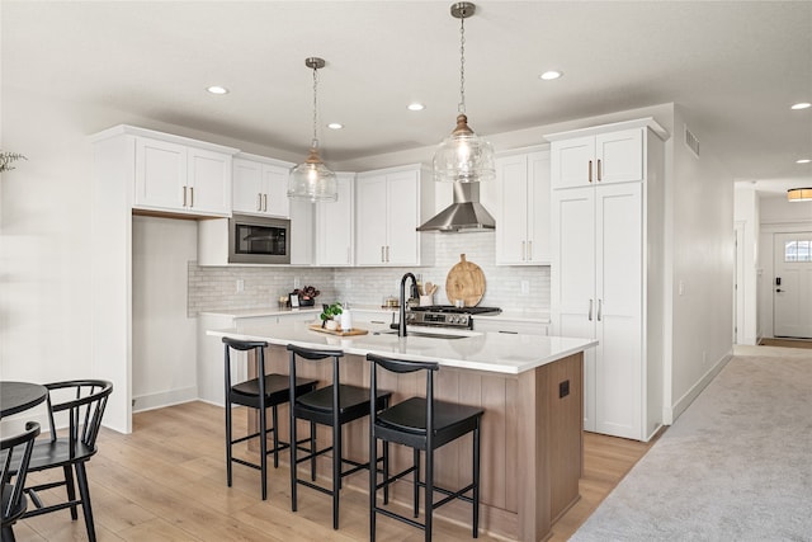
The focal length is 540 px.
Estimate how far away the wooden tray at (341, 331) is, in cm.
343.2
